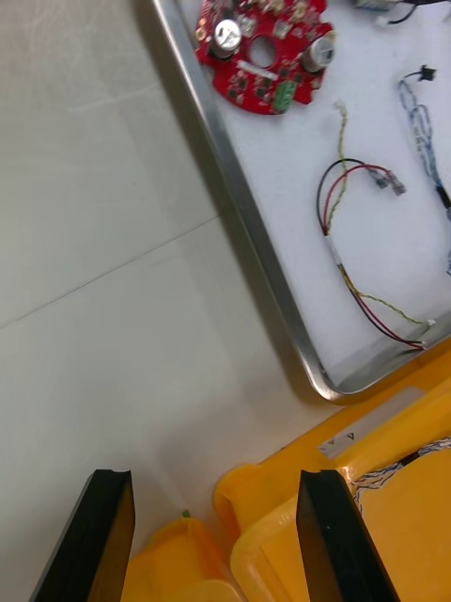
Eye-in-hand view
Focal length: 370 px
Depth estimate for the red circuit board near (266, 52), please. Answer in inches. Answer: About 9.6 inches
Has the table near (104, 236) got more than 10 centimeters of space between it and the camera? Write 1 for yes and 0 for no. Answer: 1
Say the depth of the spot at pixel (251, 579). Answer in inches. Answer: About 9.0 inches
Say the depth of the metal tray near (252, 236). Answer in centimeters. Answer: About 25.4 centimeters
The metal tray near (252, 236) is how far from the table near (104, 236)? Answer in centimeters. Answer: About 9.7 centimeters
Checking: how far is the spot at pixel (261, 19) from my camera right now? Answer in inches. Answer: About 9.1 inches
